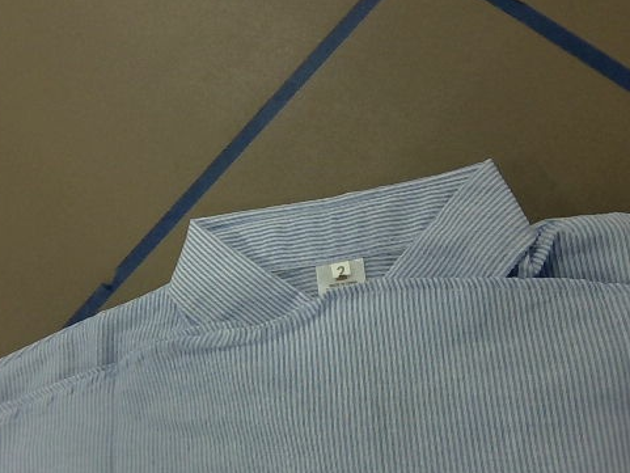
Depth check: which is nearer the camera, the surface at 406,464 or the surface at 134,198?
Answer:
surface at 406,464
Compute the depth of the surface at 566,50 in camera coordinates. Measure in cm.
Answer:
31.9
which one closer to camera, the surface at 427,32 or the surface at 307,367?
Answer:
surface at 307,367
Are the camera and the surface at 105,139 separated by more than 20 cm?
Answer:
yep
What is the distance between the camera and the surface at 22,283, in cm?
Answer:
35.9
